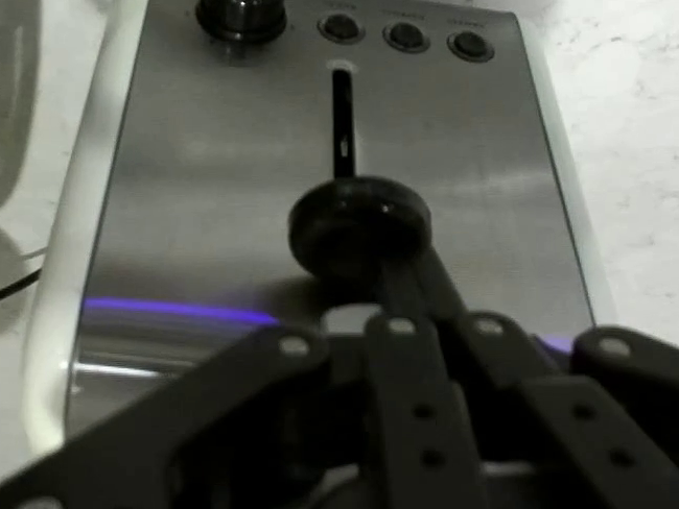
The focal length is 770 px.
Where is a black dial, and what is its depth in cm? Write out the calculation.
Pixel: (242, 1)
Edges: (200, 0), (284, 0)
Span in the image = 284 − 200 = 84 px
True span ≈ 2.7 cm
Depth = focal length × true span / span in the image = 770 × 2.7 / 84 = 24.8 cm
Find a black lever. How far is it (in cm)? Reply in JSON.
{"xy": [355, 224], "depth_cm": 16.6}
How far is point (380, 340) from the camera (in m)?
0.123
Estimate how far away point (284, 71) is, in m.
0.241
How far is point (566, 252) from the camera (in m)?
0.211
